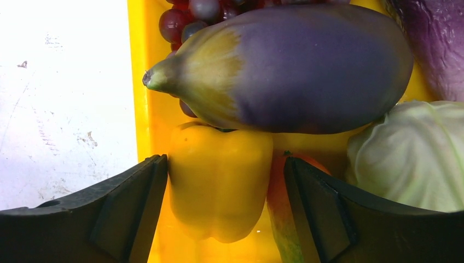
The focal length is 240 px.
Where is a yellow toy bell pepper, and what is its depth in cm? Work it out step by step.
Position in the image: (219, 161)
Opposite edges: (169, 176), (266, 191)
Span in the image = √((266 - 169)² + (191 - 176)²) = 98 px
Physical span ≈ 6.0 cm
Distance = focal length · physical span / span in the image = 240 · 6.0 / 98 = 14.7 cm
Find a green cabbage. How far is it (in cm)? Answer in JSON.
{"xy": [406, 150], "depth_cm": 11.9}
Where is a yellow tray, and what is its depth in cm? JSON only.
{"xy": [160, 116], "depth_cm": 15.3}
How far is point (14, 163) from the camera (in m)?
0.237
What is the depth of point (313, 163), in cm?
15.7
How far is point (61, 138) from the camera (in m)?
0.226
